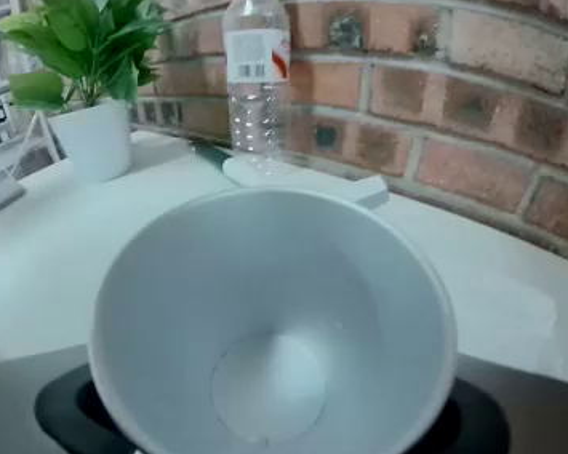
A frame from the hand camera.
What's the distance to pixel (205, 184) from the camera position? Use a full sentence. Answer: Pixel (205, 184) sits 25 centimetres from the camera.
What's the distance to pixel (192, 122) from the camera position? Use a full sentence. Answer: Pixel (192, 122) sits 36 centimetres from the camera.
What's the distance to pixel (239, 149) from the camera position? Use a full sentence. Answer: Pixel (239, 149) sits 25 centimetres from the camera.
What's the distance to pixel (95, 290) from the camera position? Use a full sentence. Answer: Pixel (95, 290) sits 13 centimetres from the camera.
